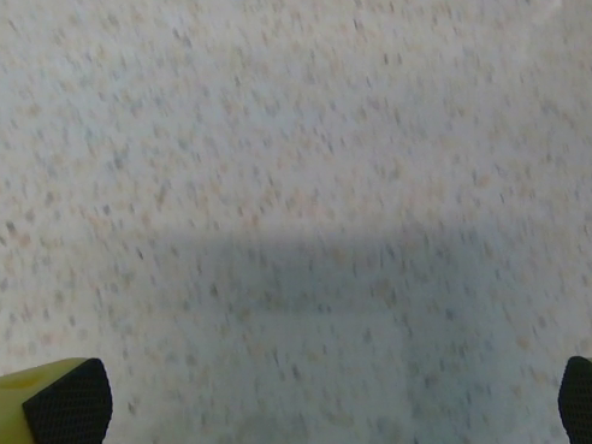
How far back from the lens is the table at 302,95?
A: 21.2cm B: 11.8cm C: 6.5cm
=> A
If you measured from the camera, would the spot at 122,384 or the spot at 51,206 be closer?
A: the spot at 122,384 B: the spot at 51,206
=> A
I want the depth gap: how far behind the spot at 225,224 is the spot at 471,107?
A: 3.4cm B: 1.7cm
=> A
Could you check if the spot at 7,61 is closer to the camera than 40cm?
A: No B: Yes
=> B
